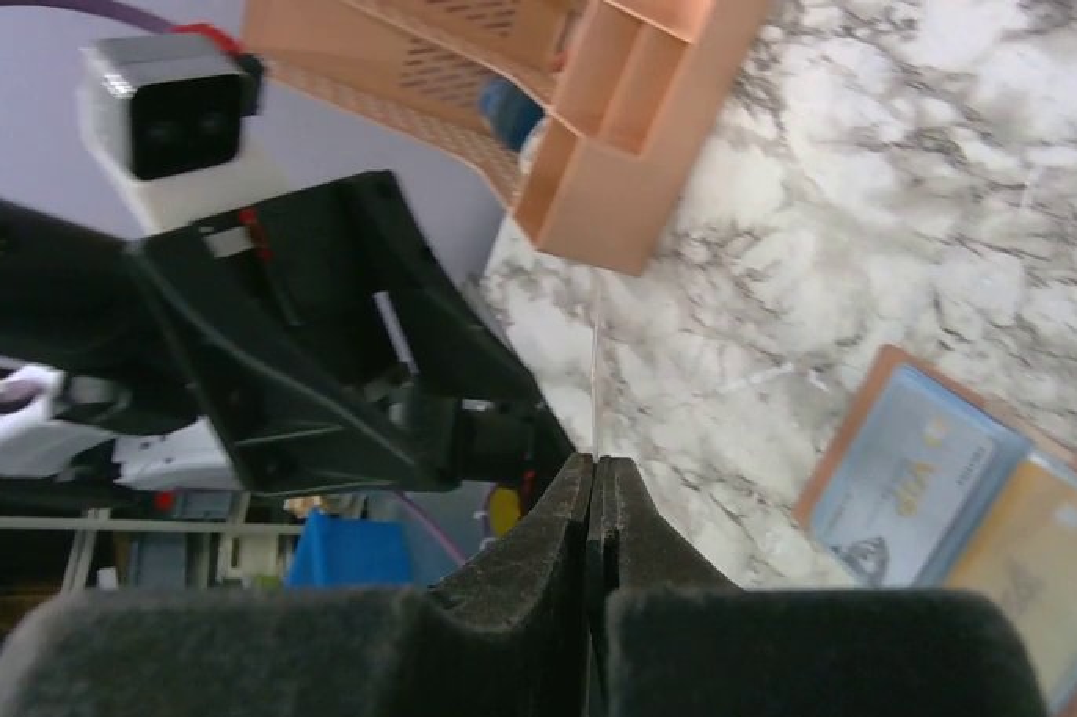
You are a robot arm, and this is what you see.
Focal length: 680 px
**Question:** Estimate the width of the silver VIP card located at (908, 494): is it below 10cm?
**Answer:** yes

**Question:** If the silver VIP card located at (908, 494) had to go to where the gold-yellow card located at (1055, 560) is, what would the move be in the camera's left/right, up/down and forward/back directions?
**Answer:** 3.4cm to the right, 1.6cm down and 5.1cm back

